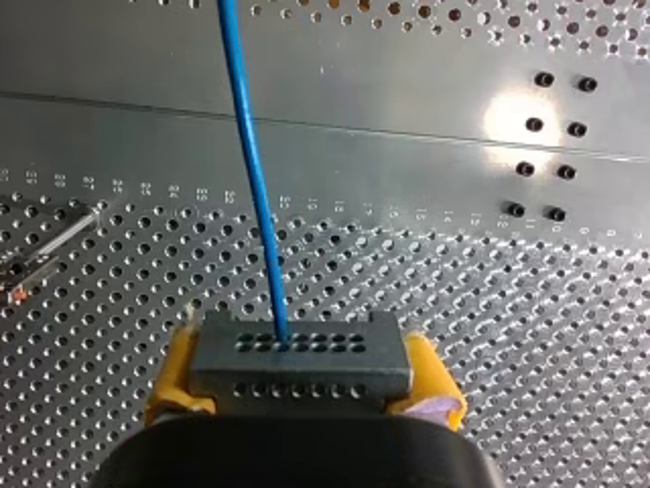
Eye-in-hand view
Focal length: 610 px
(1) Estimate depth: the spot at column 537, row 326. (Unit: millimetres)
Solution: 479 millimetres from the camera.
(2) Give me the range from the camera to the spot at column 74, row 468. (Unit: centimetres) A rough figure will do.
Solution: About 49 centimetres.
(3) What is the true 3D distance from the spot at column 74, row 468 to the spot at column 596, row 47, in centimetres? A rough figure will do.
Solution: Around 50 centimetres, point to point.
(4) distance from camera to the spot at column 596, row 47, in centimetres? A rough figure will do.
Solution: 43 centimetres or so.
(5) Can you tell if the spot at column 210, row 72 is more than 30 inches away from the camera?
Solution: No
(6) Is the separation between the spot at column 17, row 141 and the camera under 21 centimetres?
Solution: No
